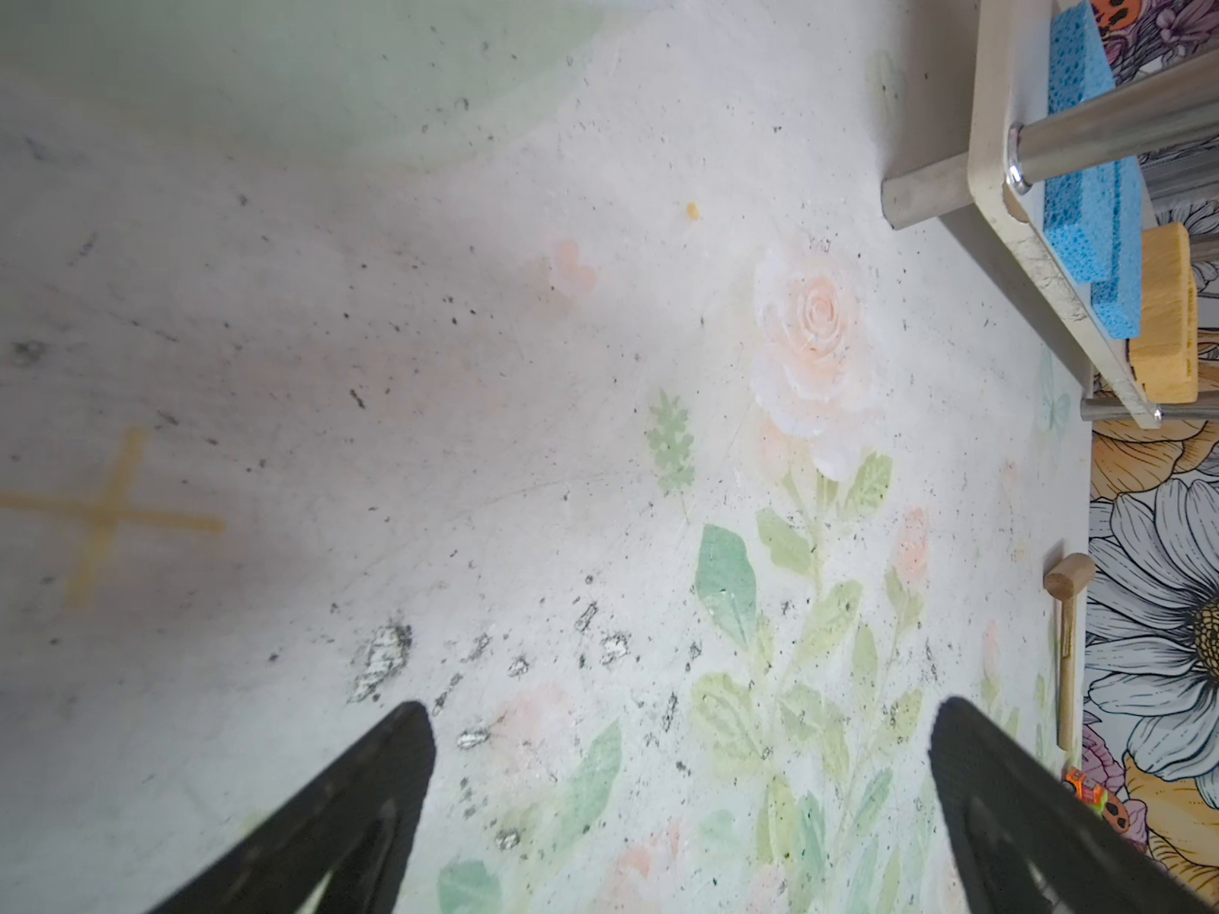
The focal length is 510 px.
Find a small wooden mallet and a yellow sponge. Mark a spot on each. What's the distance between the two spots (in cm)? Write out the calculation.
Small wooden mallet: at (1072, 573), depth: about 48.5 cm
Yellow sponge: at (1163, 350), depth: about 40.6 cm
Gap across the image: about 18.4 cm
Depth gap = 48.5 - 40.6 = 7.9 cm
Straight-line distance = sqrt(gap across the image^2 + depth gap^2) = sqrt(18.4^2 + 7.9^2) = 20.0 cm
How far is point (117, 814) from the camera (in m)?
0.099
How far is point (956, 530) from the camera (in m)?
0.356
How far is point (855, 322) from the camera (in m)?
0.272
